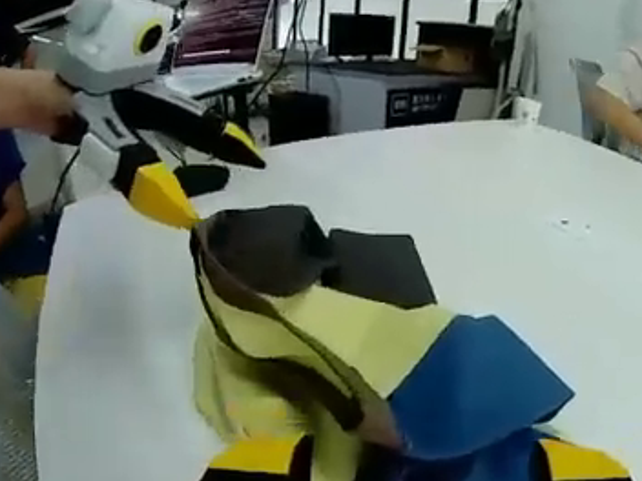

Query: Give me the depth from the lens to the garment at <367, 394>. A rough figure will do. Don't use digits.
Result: fifteen centimetres
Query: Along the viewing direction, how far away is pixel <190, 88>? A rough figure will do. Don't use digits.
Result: sixty-six centimetres
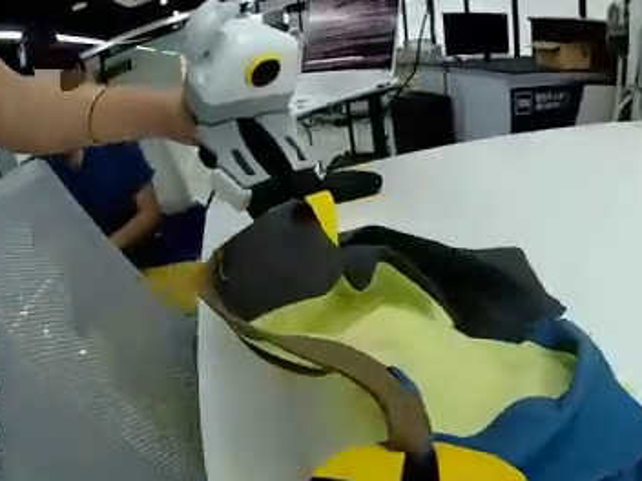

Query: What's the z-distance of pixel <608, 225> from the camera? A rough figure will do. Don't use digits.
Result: thirty-seven centimetres
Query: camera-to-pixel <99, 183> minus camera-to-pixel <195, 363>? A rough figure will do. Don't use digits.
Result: fifty-five centimetres
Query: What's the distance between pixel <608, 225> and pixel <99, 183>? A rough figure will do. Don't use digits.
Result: one hundred eight centimetres
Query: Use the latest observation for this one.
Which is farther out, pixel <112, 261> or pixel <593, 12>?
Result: pixel <593, 12>
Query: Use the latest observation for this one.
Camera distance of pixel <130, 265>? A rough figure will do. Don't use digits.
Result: thirty-seven centimetres
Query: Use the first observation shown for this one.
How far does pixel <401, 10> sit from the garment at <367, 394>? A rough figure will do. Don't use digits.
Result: four hundred sixty-four centimetres
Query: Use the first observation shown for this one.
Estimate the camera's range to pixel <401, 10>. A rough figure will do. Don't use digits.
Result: three hundred eighty-one centimetres
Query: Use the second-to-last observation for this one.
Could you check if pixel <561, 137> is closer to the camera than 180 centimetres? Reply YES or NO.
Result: YES
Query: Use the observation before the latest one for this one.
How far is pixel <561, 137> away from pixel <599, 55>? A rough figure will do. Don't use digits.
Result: one hundred sixty-two centimetres
